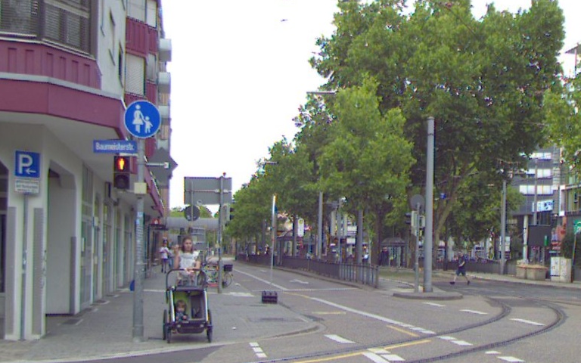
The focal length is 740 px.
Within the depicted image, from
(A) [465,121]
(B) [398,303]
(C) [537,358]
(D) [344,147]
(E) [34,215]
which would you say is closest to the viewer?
(C) [537,358]

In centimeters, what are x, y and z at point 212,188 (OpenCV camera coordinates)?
(-291, 31, 2852)

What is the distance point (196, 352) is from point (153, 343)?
1292 mm

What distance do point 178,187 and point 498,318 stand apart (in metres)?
15.4

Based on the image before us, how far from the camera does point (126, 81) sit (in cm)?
2950

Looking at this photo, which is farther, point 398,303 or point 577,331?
point 398,303

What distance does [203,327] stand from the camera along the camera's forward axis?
1261 cm

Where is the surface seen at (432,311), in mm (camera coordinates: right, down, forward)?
(3432, 3018, 17627)

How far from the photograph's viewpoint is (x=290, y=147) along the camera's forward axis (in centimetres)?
6121

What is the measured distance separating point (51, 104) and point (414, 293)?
15925mm

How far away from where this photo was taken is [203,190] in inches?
1119

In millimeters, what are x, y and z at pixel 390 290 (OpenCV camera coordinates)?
(3624, 3799, 26441)

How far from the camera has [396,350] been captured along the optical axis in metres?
10.7

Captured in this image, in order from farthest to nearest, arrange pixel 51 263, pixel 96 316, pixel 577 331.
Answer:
pixel 51 263, pixel 96 316, pixel 577 331

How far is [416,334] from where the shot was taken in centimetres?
1282

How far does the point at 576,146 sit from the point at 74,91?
30.2 metres

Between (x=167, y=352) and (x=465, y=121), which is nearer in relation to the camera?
(x=167, y=352)

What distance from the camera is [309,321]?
1475 cm

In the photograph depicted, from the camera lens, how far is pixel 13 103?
11.4m

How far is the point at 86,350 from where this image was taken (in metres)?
11.0

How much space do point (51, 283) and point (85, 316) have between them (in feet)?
5.10

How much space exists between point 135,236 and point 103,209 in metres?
16.2

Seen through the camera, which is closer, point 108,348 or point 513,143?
point 108,348
